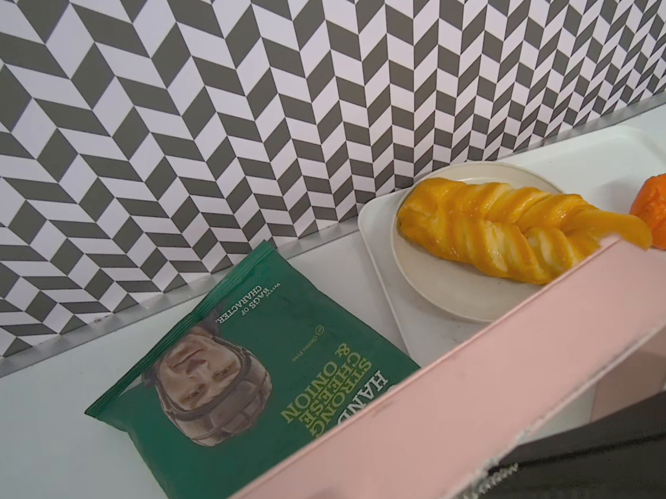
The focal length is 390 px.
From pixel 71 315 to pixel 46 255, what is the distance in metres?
0.08

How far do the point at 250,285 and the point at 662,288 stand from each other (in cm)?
35.1

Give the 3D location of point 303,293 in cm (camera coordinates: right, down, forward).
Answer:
(-2.5, 4.2, 38.0)

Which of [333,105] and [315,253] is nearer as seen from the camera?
[333,105]

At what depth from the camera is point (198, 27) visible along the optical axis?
297mm

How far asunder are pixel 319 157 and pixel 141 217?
6.58 inches

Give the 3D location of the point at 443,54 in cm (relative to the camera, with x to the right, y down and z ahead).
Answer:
(10.5, -16.8, 36.3)

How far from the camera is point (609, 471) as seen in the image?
0.08 meters

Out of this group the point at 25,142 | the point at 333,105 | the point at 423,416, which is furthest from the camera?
the point at 333,105

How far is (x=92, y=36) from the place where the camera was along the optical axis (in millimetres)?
285

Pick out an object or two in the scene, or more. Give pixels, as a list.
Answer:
- chain (473,489)

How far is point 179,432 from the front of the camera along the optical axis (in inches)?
12.64

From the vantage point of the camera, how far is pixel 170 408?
0.34m

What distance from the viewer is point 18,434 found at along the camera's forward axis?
0.36 m

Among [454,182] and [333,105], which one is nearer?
[333,105]

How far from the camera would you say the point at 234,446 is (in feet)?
1.00

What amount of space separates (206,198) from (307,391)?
7.51 inches

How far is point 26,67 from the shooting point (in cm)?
28.6
